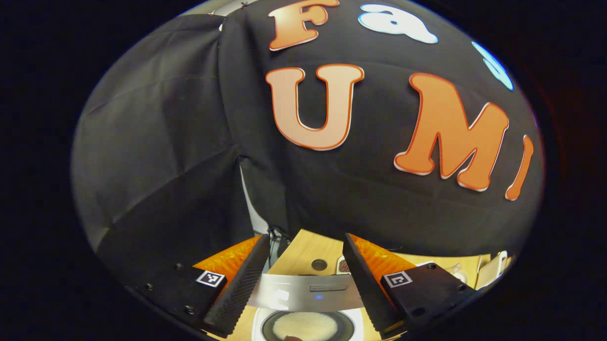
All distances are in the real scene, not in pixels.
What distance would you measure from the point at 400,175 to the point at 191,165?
69.8cm

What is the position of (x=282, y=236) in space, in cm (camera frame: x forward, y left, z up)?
(103.7, 15.4, -54.3)

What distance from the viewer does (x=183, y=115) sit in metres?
0.42

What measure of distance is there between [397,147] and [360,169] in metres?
0.14

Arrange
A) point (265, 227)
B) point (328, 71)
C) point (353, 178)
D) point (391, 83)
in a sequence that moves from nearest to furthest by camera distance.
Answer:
point (391, 83) < point (328, 71) < point (353, 178) < point (265, 227)

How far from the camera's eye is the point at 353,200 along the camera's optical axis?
52.3cm

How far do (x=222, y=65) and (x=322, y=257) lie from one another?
1019mm

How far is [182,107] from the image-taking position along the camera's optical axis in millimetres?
401

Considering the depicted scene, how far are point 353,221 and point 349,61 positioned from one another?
62.2 centimetres

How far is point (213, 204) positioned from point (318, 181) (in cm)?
48.9

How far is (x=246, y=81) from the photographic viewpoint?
0.54 meters

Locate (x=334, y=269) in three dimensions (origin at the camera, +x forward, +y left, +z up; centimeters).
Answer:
(45.4, -11.1, -40.2)

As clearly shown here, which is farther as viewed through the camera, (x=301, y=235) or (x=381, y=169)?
(x=301, y=235)

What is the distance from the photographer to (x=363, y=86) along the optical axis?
338 millimetres

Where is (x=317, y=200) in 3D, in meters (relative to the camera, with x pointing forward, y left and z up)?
(0.631, -0.056, -0.141)

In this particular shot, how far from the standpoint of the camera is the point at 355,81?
13.43 inches

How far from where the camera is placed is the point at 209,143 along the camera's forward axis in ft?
1.81

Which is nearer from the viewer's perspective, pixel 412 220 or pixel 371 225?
pixel 412 220

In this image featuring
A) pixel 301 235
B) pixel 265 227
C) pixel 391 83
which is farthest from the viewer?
pixel 265 227

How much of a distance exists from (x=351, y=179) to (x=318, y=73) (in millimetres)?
387

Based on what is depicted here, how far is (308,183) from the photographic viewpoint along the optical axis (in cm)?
61.0

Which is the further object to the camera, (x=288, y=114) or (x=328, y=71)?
(x=288, y=114)

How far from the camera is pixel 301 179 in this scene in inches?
24.65
